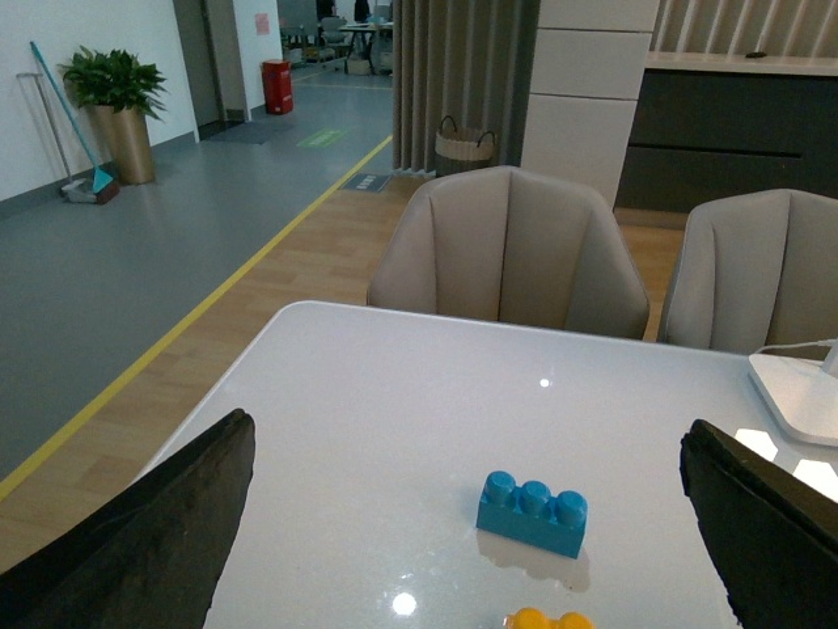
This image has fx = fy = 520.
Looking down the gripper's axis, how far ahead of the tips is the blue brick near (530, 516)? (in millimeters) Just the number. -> 229
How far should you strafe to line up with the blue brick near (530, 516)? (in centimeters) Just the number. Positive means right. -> +9.0
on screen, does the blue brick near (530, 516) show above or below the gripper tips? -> below
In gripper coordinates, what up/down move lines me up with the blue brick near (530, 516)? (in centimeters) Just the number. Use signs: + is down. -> +30.4
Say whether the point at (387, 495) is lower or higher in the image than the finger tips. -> lower
